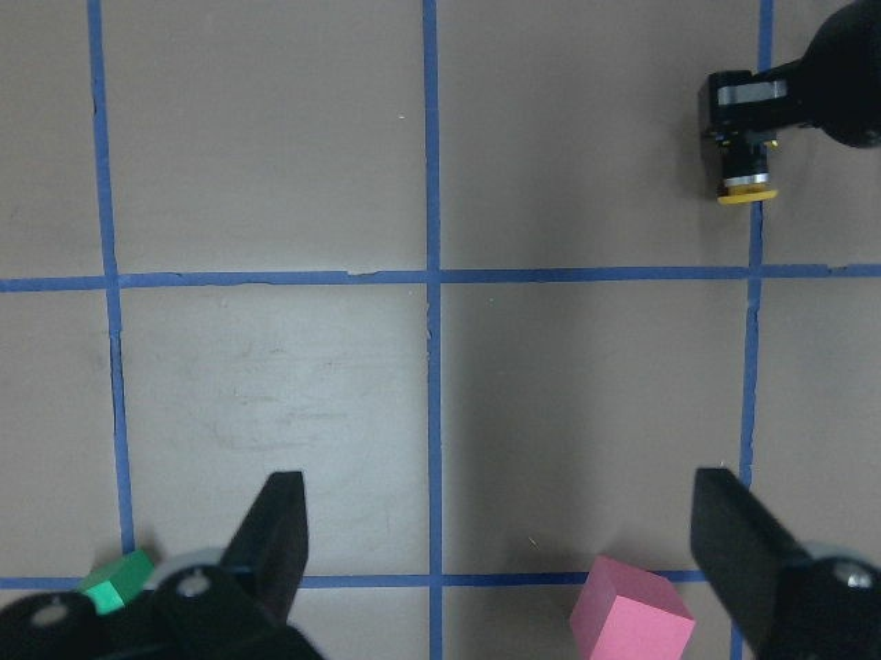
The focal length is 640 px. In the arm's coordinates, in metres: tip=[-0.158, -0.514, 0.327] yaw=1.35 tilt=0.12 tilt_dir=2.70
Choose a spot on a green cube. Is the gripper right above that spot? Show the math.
Green cube: pixel (112, 585)
Spot straight below the gripper: (466, 342)
Error right in the image ≈ -0.251 m
Error up in the image ≈ -0.161 m
Image right, in the arm's axes = (cos(yaw), sin(yaw)) = (cos(1.35), sin(1.35)) = (0.219, 0.976)
Image up, in the arm's axes = (-sin(yaw), cos(yaw)) = (-0.976, 0.219)
Move = error right * image right + error up * image up = -0.251 * (0.219, 0.976) + (-0.161) * (-0.976, 0.219) = (0.102, -0.280) m
Goal = tip + move = (-0.158, -0.514) + (0.102, -0.280) = (-0.056, -0.794) m
Distance to move = sqrt(0.102^2 + (-0.280)^2) = 0.298 m
Lined up (within 0.02 m)? 0.298 >= 0.02, so no
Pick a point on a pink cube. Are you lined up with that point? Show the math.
Pink cube: pixel (631, 615)
Spot straight below the gripper: (466, 342)
Error right in the image ≈ 0.109 m
Error up in the image ≈ -0.184 m
Image right, in the arm's axes = (cos(yaw), sin(yaw)) = (cos(1.35), sin(1.35)) = (0.219, 0.976)
Image up, in the arm's axes = (-sin(yaw), cos(yaw)) = (-0.976, 0.219)
Move = error right * image right + error up * image up = 0.109 * (0.219, 0.976) + (-0.184) * (-0.976, 0.219) = (0.203, 0.066) m
Goal = tip + move = (-0.158, -0.514) + (0.203, 0.066) = (0.045, -0.448) m
Distance to move = sqrt(0.203^2 + 0.066^2) = 0.213 m
Lined up (within 0.02 m)? 0.213 >= 0.02, so no
